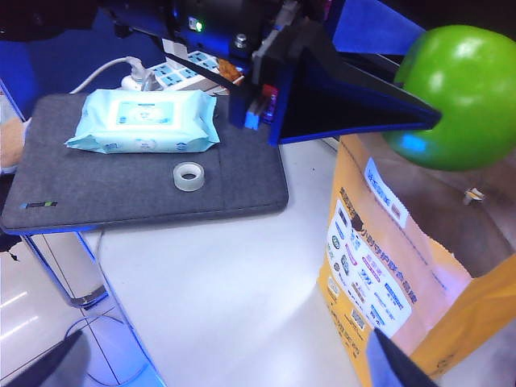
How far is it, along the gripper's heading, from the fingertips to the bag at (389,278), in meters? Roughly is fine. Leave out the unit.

0.14

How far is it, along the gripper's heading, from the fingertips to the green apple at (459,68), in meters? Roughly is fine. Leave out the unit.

0.13

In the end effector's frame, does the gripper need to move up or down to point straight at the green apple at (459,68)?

up

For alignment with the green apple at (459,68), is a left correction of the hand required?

No.

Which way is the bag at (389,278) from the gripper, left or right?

right

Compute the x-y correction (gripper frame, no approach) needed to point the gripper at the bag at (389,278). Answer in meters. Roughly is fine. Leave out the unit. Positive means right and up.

(0.10, -0.12)

